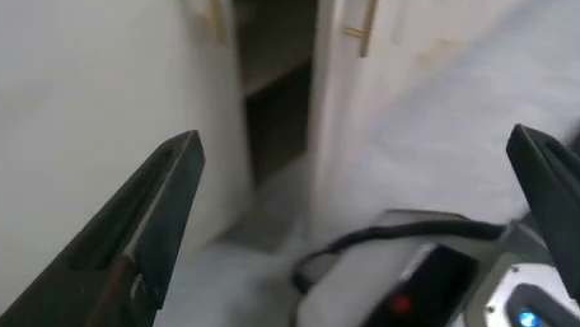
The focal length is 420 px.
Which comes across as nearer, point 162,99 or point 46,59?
point 46,59

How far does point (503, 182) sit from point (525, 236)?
64.5 cm

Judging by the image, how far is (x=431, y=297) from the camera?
62.1 centimetres

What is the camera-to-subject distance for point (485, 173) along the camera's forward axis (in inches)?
42.03

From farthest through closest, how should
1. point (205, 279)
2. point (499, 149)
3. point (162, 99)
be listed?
point (499, 149) > point (205, 279) > point (162, 99)

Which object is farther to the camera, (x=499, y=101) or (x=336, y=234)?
(x=499, y=101)

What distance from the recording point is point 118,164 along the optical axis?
51.8 centimetres

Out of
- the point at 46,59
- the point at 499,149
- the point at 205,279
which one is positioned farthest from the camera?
the point at 499,149

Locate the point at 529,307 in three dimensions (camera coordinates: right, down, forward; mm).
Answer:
(259, 155, 422)

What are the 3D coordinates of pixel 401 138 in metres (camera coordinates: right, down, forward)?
(0.313, -0.071, 1.135)

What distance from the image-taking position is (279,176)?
3.207 ft

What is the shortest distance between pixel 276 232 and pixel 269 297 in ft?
0.494

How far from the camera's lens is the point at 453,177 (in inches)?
41.69

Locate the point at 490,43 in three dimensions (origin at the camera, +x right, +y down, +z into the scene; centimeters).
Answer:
(70.4, -42.0, 138.5)

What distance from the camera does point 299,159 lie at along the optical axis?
0.997 metres

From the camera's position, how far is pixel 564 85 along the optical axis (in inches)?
50.37

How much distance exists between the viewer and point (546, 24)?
4.820ft

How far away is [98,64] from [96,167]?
134 millimetres

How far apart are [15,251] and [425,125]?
0.995 m

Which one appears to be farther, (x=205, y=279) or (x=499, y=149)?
(x=499, y=149)

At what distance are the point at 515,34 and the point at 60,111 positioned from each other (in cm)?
150.5

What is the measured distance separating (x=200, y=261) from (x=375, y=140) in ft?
1.815

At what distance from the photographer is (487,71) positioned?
1.300 metres
